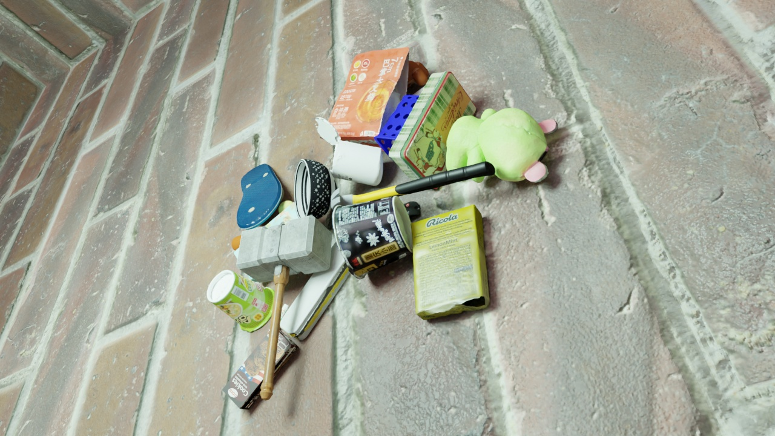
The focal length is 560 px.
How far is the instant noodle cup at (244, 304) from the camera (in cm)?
109.3
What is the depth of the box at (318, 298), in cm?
104.0
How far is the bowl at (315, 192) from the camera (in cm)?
108.5
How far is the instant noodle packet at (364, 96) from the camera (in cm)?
119.7
